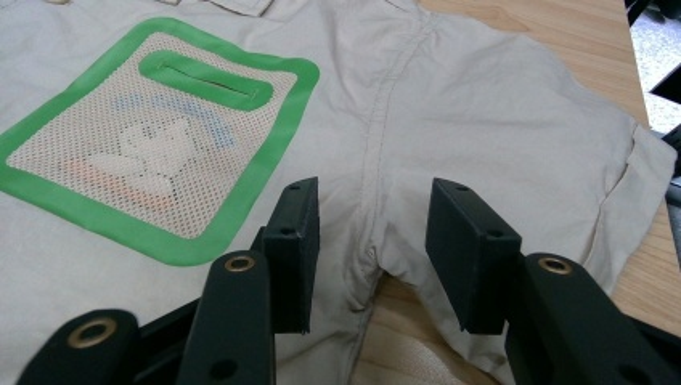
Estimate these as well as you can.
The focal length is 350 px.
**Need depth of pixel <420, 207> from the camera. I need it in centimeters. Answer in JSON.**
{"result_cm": 10.2}

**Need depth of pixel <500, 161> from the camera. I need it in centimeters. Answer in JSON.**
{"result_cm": 12.2}

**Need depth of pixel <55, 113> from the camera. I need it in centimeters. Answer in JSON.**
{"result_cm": 13.0}

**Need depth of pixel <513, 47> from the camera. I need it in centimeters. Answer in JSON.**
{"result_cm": 16.8}

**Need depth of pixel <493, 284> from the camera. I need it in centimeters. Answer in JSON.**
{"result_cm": 7.0}

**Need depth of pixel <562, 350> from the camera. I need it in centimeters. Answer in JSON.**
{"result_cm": 5.0}

